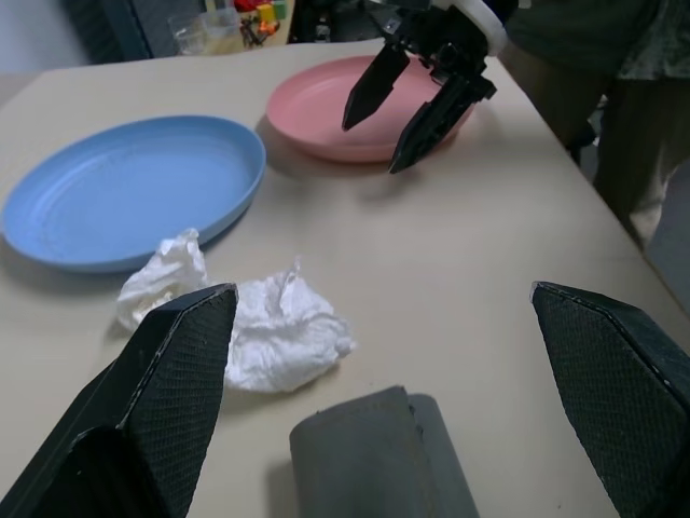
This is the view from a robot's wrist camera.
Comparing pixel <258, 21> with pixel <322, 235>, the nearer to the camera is pixel <322, 235>.
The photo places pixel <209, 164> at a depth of 0.349 m.
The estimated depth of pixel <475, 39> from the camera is 0.268 m.
